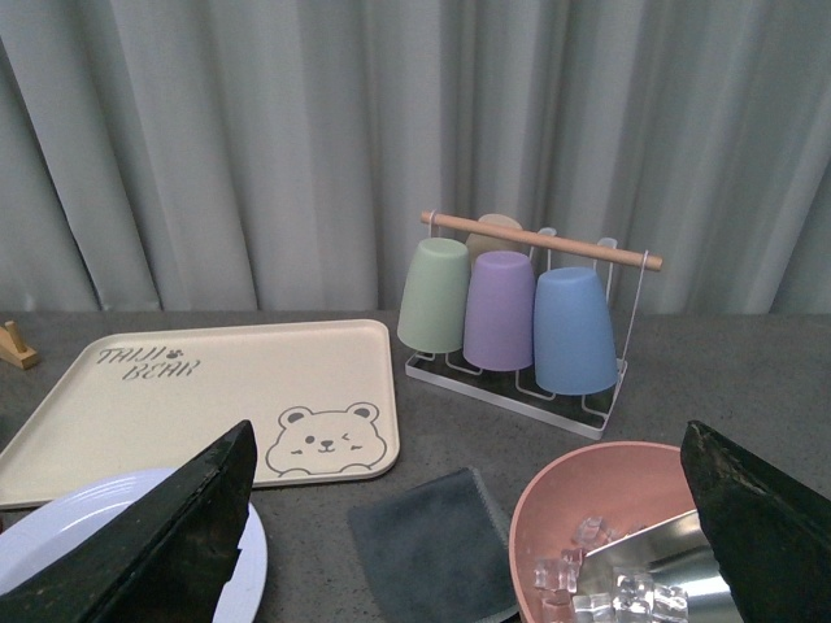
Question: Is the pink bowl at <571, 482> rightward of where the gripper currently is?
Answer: yep

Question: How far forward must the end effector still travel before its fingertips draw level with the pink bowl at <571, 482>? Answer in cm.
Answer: 18.5

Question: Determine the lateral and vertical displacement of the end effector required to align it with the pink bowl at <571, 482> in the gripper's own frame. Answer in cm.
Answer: 10.3 to the right; 21.6 down

